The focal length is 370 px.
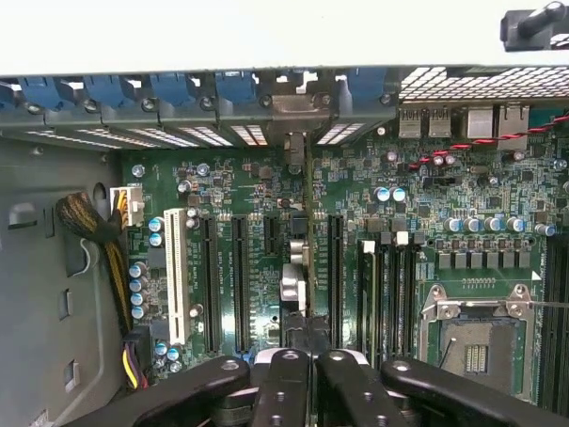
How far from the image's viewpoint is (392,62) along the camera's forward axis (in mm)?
86

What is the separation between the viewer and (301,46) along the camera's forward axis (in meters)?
0.09

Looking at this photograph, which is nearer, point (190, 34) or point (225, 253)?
point (190, 34)

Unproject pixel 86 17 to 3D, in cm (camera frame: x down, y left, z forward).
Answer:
(-4.6, 4.6, 8.5)

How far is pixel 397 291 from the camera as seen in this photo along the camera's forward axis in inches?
9.50

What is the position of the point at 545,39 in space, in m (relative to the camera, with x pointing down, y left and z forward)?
(-0.041, -0.061, 0.086)

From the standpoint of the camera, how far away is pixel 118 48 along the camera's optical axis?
8.6 centimetres

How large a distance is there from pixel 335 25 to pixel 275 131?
0.07 metres

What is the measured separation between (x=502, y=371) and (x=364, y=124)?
0.21 metres

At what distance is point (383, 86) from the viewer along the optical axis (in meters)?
0.12

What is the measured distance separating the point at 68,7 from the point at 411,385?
124mm

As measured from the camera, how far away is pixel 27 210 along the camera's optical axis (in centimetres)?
15.9

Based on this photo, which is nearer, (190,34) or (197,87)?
(190,34)

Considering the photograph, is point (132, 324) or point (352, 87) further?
point (132, 324)

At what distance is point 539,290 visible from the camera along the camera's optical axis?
244 mm

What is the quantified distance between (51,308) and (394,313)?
7.78 inches

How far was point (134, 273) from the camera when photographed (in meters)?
0.23

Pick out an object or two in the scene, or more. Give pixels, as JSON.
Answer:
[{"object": "gpu", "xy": [305, 221]}]
